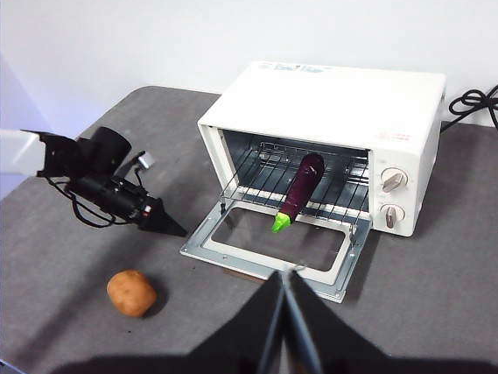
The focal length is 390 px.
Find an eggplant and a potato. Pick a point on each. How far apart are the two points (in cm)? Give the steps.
Eggplant: at (309, 174), depth ≈ 65.2 cm
Potato: at (132, 294), depth ≈ 61.9 cm
Gap in the image plane ≈ 33.7 cm
Depth gap = 65.2 - 61.9 = 3.3 cm
Distance = sqrt(gap in the image plane^2 + depth gap^2) = sqrt(33.7^2 + 3.3^2) = 33.9 cm
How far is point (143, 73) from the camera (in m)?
1.18
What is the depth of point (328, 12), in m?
0.82
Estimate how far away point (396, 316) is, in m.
0.59
